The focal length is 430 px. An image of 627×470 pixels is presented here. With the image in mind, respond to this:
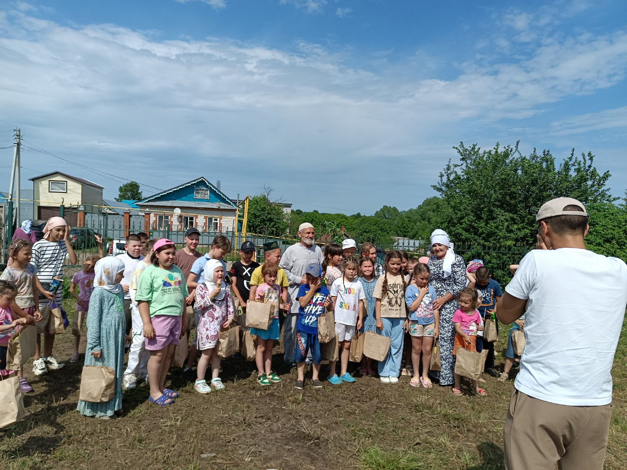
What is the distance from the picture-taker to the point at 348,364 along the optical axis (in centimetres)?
631

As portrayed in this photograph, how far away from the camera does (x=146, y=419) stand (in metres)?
4.26

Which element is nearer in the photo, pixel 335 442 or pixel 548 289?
pixel 548 289

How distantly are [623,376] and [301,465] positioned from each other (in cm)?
529

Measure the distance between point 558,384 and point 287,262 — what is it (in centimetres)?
423

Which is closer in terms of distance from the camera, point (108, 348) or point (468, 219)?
point (108, 348)

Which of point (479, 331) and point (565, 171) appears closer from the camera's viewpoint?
point (479, 331)

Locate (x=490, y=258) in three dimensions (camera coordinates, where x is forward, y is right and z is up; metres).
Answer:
(11.80, 4.81, -0.64)

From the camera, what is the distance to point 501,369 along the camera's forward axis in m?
6.50

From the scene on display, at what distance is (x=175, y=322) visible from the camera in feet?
14.9

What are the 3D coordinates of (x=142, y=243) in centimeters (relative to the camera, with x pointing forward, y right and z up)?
(600, -236, -12)

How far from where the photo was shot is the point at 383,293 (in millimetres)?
5582

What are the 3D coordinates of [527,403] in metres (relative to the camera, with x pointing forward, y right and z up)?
(2.13, 1.06, -0.83)

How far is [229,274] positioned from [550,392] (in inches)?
179

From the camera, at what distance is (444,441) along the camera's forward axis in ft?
13.2

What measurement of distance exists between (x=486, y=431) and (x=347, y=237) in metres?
7.83

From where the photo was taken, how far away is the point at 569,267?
2086 millimetres

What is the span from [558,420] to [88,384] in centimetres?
384

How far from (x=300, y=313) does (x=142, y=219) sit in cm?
2901

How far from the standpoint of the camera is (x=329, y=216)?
54.8 m

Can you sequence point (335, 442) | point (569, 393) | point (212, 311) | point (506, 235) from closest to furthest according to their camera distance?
point (569, 393) < point (335, 442) < point (212, 311) < point (506, 235)

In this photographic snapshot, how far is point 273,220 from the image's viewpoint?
21.4 meters

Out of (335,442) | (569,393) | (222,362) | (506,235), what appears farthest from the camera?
(506,235)
